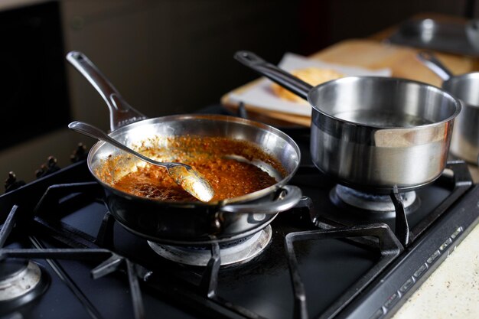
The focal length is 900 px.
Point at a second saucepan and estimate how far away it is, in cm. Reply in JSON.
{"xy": [373, 128], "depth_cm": 108.2}
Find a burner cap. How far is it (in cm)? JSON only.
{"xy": [226, 251], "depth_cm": 105.9}
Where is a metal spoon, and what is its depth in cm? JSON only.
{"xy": [172, 168], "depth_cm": 112.1}
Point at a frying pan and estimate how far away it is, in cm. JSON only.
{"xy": [190, 212], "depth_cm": 97.0}
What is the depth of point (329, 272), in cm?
104.3
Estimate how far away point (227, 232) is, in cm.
99.6
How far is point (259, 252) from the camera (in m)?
1.068
